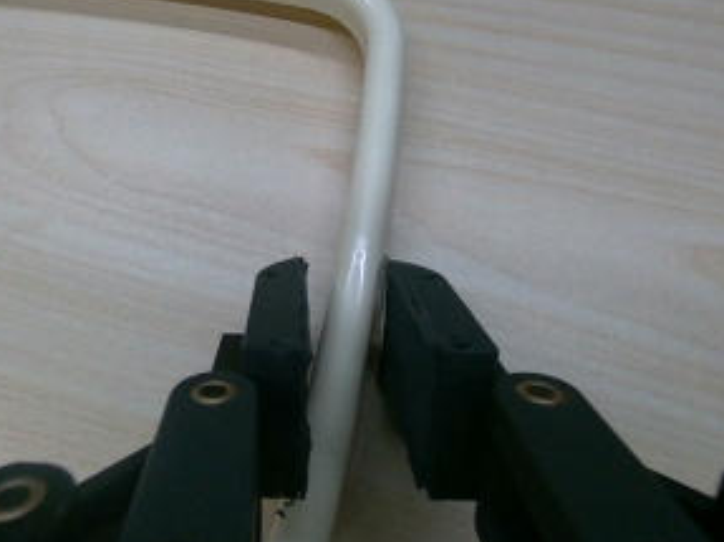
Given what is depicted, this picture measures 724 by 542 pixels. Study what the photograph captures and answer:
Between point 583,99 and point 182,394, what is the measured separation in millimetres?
128

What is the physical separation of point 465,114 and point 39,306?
11.2cm

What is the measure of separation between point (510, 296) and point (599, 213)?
31 millimetres

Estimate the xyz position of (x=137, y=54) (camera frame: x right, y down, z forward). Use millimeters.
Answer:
(-61, -59, 142)

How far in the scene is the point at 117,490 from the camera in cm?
6.0

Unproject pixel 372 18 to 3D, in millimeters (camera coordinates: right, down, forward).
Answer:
(2, -65, 141)

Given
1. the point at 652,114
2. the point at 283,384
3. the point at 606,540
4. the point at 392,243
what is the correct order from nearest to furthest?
the point at 606,540, the point at 283,384, the point at 392,243, the point at 652,114

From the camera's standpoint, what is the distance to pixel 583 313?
0.124 m

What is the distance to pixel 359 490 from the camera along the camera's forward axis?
0.335 ft

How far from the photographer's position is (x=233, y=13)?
0.150 m

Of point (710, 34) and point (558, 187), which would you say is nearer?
point (558, 187)

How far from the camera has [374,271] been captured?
9.5 centimetres

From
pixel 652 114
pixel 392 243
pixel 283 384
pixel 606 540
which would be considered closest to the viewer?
pixel 606 540

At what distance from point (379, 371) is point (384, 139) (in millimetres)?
58

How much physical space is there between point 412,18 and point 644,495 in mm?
136

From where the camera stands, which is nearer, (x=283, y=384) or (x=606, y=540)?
(x=606, y=540)

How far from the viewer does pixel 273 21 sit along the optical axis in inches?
5.92

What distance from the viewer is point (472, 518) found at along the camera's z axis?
0.105 metres

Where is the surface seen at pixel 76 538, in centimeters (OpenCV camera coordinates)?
(-2.9, 2.8, 5.3)

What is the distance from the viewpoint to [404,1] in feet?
0.516

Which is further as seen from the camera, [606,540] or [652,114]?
[652,114]

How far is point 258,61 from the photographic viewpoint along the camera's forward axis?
144mm

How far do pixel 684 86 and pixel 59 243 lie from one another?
16.2 centimetres
